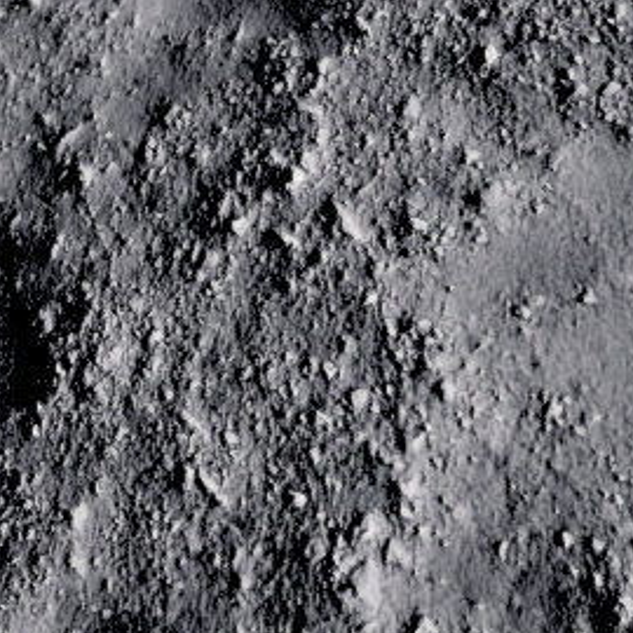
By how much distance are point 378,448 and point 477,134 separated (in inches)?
48.3

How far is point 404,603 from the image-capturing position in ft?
8.03

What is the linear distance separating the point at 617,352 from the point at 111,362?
182 cm

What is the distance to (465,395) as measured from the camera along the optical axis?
2598 mm

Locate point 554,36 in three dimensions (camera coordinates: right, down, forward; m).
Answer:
(0.90, -1.09, 2.93)

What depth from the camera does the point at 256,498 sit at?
2.66 metres

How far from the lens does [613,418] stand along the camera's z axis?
8.09ft

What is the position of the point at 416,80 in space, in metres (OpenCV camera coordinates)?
(0.39, -0.97, 3.03)

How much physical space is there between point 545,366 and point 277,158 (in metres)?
1.32

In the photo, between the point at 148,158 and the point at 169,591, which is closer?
the point at 169,591

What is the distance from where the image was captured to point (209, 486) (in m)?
2.72

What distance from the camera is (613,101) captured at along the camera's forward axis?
2788mm

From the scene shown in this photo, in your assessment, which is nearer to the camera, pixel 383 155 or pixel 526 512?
pixel 526 512

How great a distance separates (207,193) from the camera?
313 centimetres

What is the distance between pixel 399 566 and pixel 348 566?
0.53 ft

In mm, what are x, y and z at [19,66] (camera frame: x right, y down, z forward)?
(-1596, -1344, 3736)

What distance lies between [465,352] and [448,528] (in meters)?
0.56

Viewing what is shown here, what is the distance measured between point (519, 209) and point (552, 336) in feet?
1.55

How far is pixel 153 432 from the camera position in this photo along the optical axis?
284 centimetres

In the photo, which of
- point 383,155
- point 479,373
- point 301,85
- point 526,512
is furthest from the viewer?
point 301,85

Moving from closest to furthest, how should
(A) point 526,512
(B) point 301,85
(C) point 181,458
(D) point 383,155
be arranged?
(A) point 526,512 < (C) point 181,458 < (D) point 383,155 < (B) point 301,85

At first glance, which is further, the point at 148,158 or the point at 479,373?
the point at 148,158

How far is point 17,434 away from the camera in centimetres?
299
